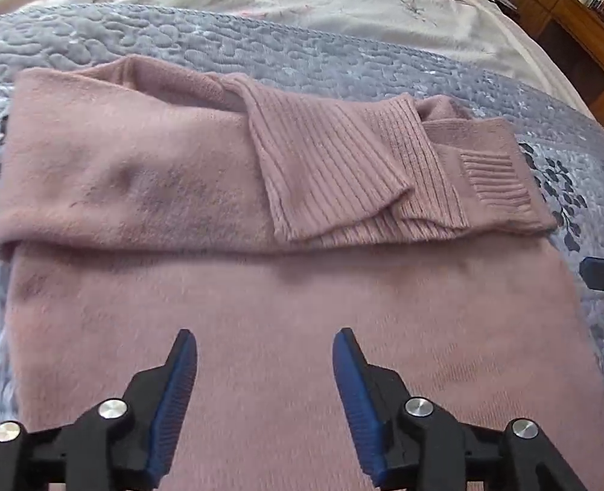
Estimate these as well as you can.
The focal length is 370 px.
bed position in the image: <475, 11>
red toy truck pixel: No red toy truck in view
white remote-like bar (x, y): No white remote-like bar in view
